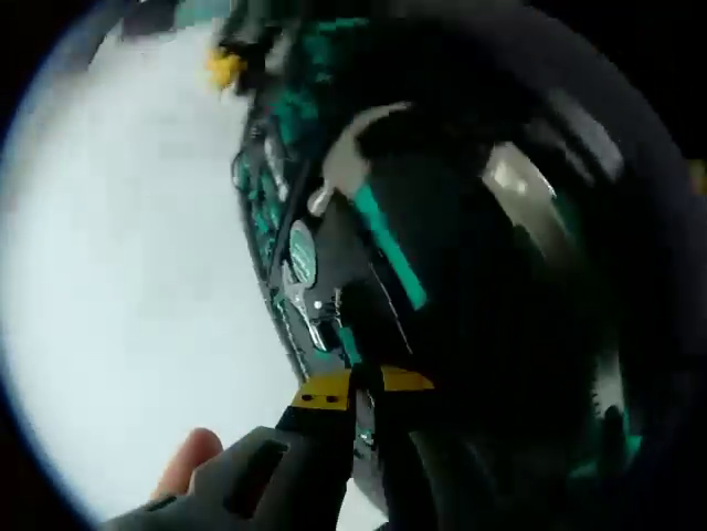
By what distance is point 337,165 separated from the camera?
0.425ft

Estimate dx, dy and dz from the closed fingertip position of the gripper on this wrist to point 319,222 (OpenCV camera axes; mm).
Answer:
(-23, -79, 31)

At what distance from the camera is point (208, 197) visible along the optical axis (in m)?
0.630

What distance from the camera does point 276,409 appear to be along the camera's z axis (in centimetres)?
48.3

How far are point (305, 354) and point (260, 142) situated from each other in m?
0.287

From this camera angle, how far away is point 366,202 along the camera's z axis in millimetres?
116

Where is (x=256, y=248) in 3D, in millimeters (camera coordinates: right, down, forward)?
(-175, -29, 377)

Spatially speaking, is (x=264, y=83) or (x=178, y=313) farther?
(x=178, y=313)

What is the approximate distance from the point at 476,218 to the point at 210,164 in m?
0.910

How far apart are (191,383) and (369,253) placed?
0.585 m

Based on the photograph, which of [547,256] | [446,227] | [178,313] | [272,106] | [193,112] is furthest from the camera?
[193,112]

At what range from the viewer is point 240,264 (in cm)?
60.7

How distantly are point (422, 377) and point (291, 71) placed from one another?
277 mm

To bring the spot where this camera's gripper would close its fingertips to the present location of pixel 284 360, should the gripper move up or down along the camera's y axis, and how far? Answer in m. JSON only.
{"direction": "down", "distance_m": 0.196}

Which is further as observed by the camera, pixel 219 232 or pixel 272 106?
pixel 219 232

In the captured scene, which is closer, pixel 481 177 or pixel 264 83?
pixel 481 177

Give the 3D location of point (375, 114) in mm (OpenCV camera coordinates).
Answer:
(8, -72, 95)

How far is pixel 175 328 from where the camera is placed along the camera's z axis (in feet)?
1.463

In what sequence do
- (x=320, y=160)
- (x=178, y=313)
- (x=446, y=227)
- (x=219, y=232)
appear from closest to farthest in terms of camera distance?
(x=446, y=227) < (x=320, y=160) < (x=178, y=313) < (x=219, y=232)

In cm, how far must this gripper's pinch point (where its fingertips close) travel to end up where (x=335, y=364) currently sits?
7.3

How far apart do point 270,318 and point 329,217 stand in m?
0.524

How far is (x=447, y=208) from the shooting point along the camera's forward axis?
7.7cm

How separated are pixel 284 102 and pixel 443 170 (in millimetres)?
206

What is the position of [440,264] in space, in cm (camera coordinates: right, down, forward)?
(3.1, 0.0, 8.5)

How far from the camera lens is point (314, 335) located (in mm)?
212

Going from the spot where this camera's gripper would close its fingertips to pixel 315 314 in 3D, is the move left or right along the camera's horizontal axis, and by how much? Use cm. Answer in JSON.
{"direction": "left", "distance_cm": 3.4}

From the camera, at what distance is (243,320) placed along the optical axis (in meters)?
0.550
